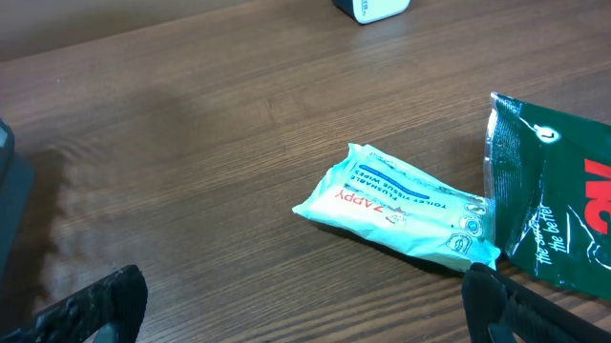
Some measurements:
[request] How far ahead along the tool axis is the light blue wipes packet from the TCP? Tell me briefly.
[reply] Around 10 cm forward.
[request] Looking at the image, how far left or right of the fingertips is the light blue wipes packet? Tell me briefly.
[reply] Just about 4 cm to the right.
